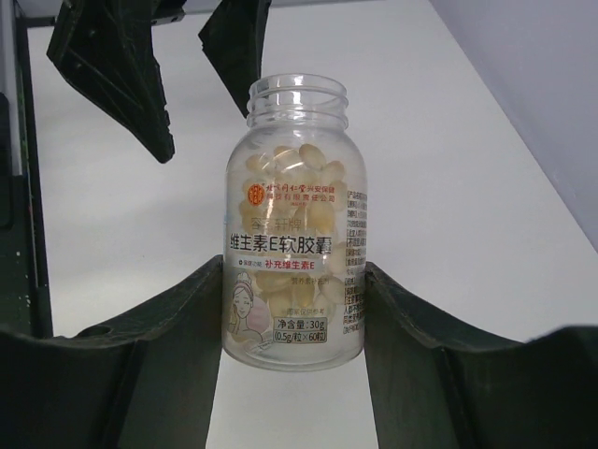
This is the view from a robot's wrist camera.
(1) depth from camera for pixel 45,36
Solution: Somewhere near 53.7 centimeters.
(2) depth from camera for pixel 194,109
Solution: Somewhere near 51.7 centimeters.
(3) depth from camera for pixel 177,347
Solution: Somewhere near 8.9 centimeters.
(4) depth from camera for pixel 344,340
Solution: Somewhere near 11.4 centimeters.
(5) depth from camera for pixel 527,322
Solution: Somewhere near 45.9 centimeters.
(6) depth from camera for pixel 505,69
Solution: Somewhere near 61.4 centimeters.
